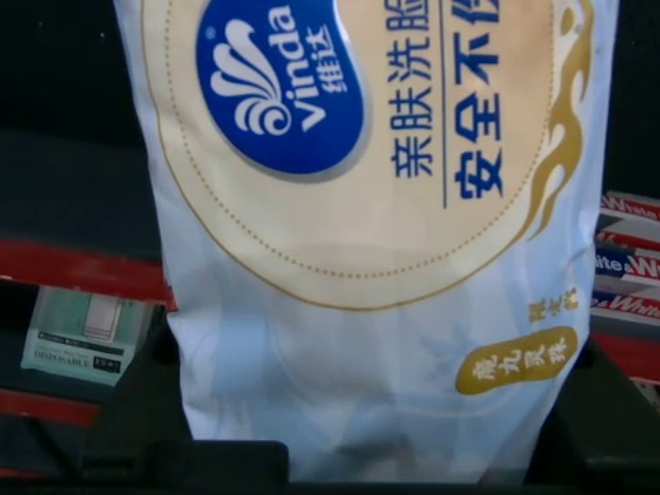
Q1. please estimate depth for pixel (127, 411)
A1. Approx. 3.1 in.

Q2. please estimate depth for pixel (655, 338)
A2. Approx. 15.7 in.

Q3. please estimate depth for pixel (110, 194)
A3. Approx. 16.8 in.

Q4. please estimate depth for pixel (54, 343)
A4. Approx. 27.4 in.

Q5. please estimate depth for pixel (19, 168)
A5. Approx. 16.9 in.

Q6. please estimate depth for pixel (32, 329)
A6. Approx. 27.4 in.

Q7. At what distance from the camera does pixel (653, 286) appear?
A7. Approx. 14.7 in.

